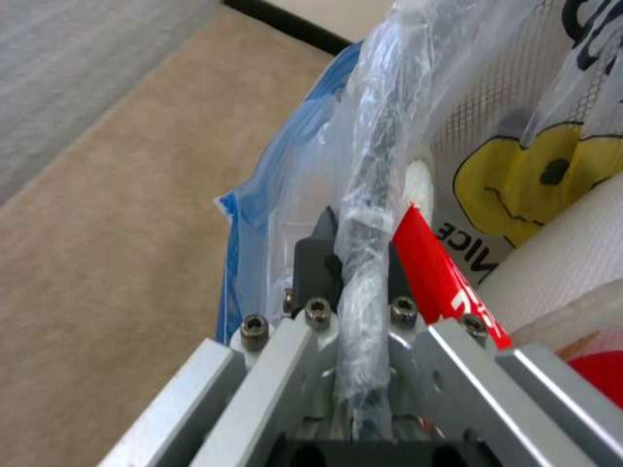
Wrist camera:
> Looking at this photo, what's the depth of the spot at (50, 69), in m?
about 0.658 m
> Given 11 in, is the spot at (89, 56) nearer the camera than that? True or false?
false
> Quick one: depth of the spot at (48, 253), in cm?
about 45.7 cm
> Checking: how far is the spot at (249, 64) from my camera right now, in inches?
about 32.9 in
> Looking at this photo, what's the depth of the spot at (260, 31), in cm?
about 94.5 cm
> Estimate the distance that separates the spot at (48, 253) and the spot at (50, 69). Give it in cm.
about 38.5 cm
